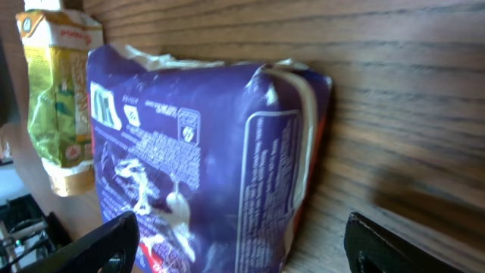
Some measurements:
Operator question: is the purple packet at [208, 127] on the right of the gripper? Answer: no
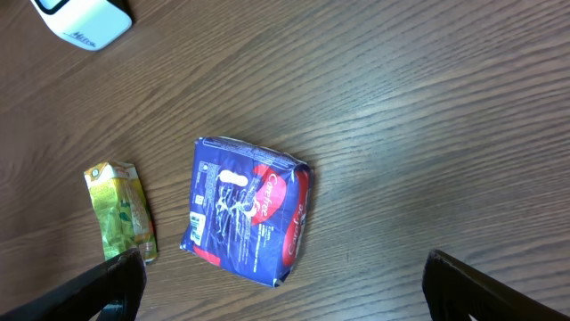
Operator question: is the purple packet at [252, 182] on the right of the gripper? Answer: no
